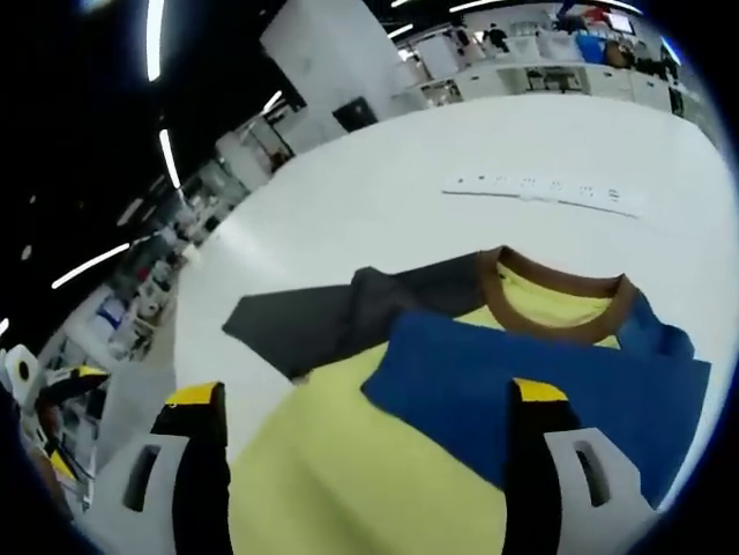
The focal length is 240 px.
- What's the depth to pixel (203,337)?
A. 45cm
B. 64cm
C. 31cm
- A. 45cm
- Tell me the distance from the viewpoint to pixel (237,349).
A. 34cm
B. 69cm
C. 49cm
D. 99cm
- A. 34cm
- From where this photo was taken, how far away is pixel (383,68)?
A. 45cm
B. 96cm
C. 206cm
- C. 206cm
